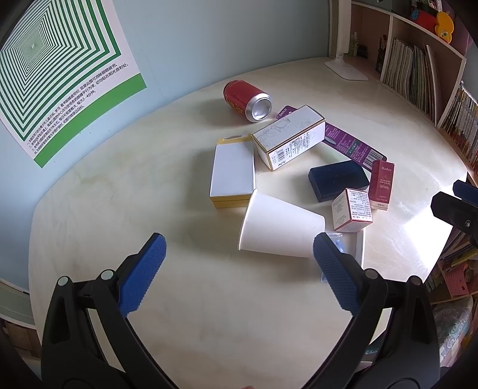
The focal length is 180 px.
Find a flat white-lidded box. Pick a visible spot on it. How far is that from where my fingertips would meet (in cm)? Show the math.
Where the fingertips would meet: pixel (239, 236), depth ≈ 13.1 cm
Flat white-lidded box: pixel (233, 174), depth ≈ 25.3 cm
Ahead = object depth - fingertip depth = 25.3 - 13.1 = 12.2 cm
Right of the fingertips ≈ -0.8 cm
Down from the fingertips ≈ -5.4 cm
Total distance = √(ahead² + right² + down²) = √(12.2² + (-0.8)² + (-5.4)²) = 13.4 cm
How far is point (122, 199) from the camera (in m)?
0.305
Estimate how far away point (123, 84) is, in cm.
35.7
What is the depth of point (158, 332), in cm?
17.3
